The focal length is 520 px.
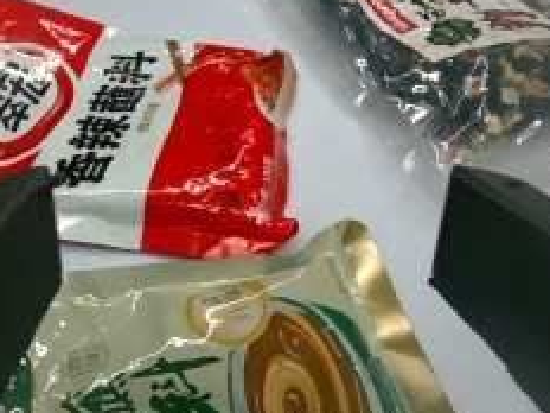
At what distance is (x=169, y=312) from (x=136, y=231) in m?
0.046

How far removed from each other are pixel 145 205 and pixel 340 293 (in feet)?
0.280

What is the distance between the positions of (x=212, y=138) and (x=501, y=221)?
161mm

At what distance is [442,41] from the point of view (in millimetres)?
295

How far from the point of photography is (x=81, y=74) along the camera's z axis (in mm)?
271

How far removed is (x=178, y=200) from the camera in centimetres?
20.9

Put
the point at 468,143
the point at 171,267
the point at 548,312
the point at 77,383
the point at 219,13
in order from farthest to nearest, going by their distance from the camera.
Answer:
the point at 219,13
the point at 468,143
the point at 171,267
the point at 77,383
the point at 548,312

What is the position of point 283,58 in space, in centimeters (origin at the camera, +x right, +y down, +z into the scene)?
(0.4, -8.1, 28.6)

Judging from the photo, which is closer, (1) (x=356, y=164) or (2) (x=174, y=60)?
(1) (x=356, y=164)

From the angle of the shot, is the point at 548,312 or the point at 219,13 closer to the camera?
the point at 548,312

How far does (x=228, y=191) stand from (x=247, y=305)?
0.181 feet

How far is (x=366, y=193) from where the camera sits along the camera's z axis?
0.813ft

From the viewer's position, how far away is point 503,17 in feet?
1.050

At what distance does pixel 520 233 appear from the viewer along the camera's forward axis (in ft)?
0.291

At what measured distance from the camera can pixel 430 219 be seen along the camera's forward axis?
24.1 cm

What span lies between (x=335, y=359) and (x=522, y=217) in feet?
0.318

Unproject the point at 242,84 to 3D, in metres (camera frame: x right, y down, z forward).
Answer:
(-0.017, -0.061, 0.260)

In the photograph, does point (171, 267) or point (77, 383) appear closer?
point (77, 383)

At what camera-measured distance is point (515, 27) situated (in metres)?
0.313

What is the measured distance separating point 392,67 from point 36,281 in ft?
0.773

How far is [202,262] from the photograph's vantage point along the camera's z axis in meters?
0.191

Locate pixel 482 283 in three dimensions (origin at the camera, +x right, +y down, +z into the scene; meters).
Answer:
(0.037, 0.014, 0.097)

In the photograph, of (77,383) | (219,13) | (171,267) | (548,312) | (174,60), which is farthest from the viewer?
(219,13)
